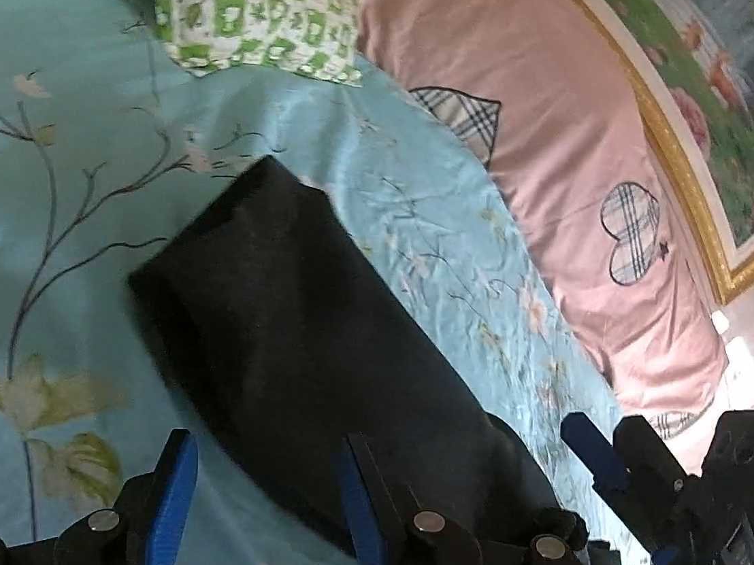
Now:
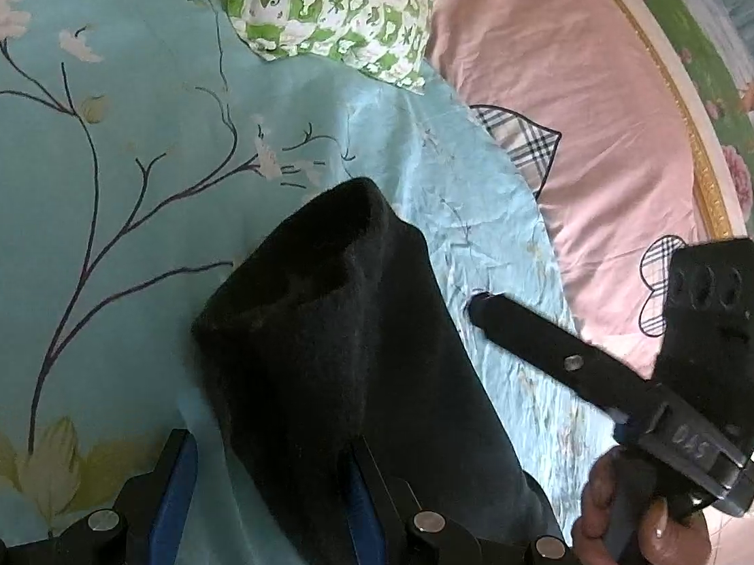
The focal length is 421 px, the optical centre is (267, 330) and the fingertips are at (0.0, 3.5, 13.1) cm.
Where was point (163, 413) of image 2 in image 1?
[111, 346]
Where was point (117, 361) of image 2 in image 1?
[73, 311]
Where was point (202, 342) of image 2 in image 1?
[135, 288]
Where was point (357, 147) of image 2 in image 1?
[288, 141]
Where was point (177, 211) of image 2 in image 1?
[118, 203]
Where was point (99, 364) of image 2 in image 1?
[59, 314]
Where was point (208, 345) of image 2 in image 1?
[141, 292]
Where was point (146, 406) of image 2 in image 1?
[97, 342]
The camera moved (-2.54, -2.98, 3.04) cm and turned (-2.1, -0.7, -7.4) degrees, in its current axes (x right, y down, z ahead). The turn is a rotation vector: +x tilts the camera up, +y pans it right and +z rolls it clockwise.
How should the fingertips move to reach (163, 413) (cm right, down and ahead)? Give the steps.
Match in image 1: (111, 346)
Lens distortion: small
With the camera's turn undone = (111, 346) rotated by (2.1, 0.7, 7.4) degrees = (117, 311)
Shift in y = 311 - 413 = -102 px
Pixels from centre = 311 - 330 = -19 px
Depth = (focal length * move down - pixels from centre * move ahead) / shift = (421 * (-2.98) - (-19) * 3.04) / (-102) = (-1254.58 - (-57.76)) / (-102) = -1196.82 / (-102) = 11.7 cm
Right of the camera = (x - centre x) * depth / focal length = (163 - 267) * 11.7 / 421 = -2.9 cm
Down from the camera = (y - centre y) * depth / focal length = (413 - 330) * 11.7 / 421 = 2.3 cm
From the fingertips = (right, down, depth) - fingertips = (-2.9, 2.3, 11.7) - (0.0, 3.5, 13.1) = (-2.9, -1.2, -1.4) cm
Between the fingers? maybe
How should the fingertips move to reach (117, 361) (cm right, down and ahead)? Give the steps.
Match in image 1: (73, 311)
Lens distortion: noticeable, but triangulation still works here
With the camera's turn undone = (73, 311) rotated by (2.1, 0.7, 7.4) degrees = (84, 271)
Shift in y = 271 - 361 = -90 px
Pixels from centre = 271 - 330 = -59 px
Depth = (focal length * move down - pixels from centre * move ahead) / shift = (421 * (-2.98) - (-59) * 3.04) / (-90) = (-1254.58 - (-179.36)) / (-90) = -1075.22 / (-90) = 11.9 cm
Right of the camera ≈ -4.5 cm
Down from the camera ≈ 0.9 cm
From the fingertips = (right, down, depth) - fingertips = (-4.5, 0.9, 11.9) - (0.0, 3.5, 13.1) = (-4.5, -2.6, -1.2) cm
Between the fingers? no
